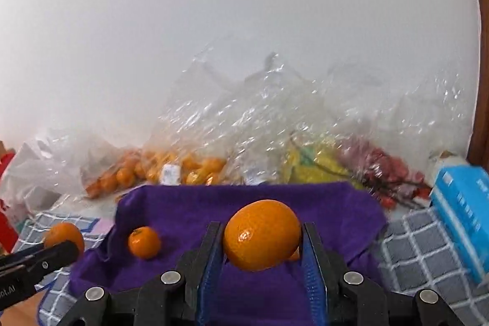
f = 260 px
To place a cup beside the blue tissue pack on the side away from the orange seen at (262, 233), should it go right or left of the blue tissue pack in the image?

right

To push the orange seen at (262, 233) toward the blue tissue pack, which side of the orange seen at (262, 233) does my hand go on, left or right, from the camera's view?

left

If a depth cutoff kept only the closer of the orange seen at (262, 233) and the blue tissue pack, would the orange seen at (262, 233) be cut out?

no

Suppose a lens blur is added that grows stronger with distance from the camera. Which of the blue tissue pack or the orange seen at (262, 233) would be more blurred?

the blue tissue pack

